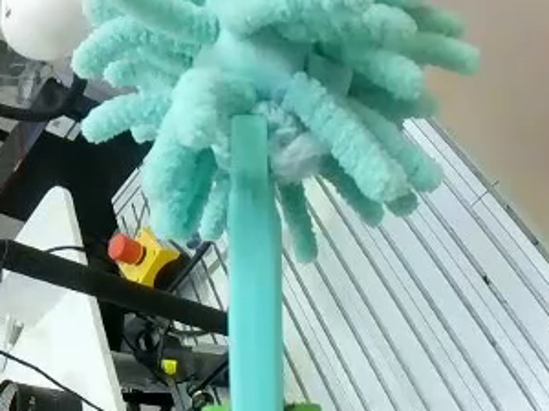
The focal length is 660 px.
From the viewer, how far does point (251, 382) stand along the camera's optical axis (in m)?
0.122

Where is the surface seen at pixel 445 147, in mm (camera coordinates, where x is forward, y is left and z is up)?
(619, -163, 58)

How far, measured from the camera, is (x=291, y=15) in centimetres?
10.9

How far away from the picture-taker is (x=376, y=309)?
1.944 feet

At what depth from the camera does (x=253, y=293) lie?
122 mm

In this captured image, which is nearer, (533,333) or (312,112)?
(312,112)

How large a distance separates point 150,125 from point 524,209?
458 mm

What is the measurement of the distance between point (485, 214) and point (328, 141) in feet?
1.552

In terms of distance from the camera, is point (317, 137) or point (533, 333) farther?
point (533, 333)

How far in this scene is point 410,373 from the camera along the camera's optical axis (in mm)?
536

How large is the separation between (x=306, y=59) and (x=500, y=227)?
0.462 metres

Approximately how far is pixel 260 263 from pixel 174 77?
40 millimetres

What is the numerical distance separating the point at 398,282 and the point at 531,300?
5.27 inches

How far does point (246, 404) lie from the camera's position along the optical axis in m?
0.121

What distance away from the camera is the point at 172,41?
123 mm

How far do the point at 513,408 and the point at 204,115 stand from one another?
0.428 metres

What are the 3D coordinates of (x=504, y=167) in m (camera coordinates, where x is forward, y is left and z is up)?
(0.562, -0.202, 0.037)

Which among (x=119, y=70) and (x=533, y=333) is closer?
(x=119, y=70)

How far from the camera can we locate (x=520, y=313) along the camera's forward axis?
0.491 metres

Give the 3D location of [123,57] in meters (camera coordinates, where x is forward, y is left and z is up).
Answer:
(0.132, 0.031, 0.031)

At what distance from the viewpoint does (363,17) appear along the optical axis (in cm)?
11.1
